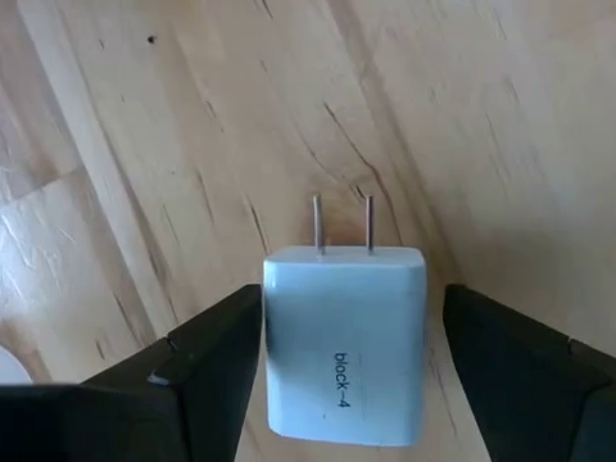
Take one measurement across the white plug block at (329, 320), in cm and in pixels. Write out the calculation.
True size ≈ 3.7 cm
Edge pixels: (265, 320), (425, 320)
Size in the image = 425 - 265 = 160 px
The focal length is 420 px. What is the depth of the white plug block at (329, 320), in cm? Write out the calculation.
Depth = focal length * true size / size in the image = 420 * 3.7 / 160 = 9.7 cm
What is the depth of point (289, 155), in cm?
11.8
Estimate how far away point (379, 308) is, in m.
0.093
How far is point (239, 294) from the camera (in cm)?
9.8
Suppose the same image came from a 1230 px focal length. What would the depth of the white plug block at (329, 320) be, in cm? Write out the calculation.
Depth = focal length * true size / size in the image = 1230 * 3.7 / 160 = 28.4 cm
